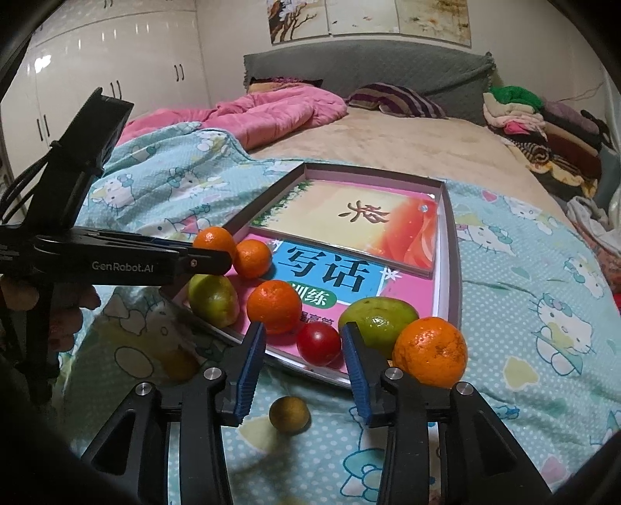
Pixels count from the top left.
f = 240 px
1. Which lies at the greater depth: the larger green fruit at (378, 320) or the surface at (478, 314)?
the surface at (478, 314)
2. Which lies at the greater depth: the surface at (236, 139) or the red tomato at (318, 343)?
the surface at (236, 139)
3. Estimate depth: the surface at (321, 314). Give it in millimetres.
184 millimetres
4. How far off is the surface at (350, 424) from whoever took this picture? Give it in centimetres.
11.7 centimetres
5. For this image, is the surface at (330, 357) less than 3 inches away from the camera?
nope
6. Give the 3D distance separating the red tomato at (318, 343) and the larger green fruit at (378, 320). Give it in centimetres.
3.9 centimetres
